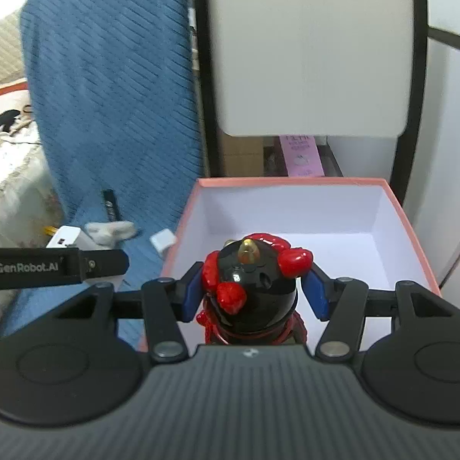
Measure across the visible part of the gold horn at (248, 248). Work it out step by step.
Real size: about 1.1 cm
Edges: (248, 238), (248, 264)
Apparent size = 264 - 238 = 26 px
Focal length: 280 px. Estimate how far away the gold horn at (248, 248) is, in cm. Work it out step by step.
Depth = focal length * real size / apparent size = 280 * 1.1 / 26 = 11.8 cm
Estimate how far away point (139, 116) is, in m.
0.413
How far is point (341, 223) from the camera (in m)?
0.465
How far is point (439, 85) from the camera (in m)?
0.393
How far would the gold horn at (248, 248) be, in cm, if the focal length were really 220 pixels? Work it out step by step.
Depth = focal length * real size / apparent size = 220 * 1.1 / 26 = 9.3 cm
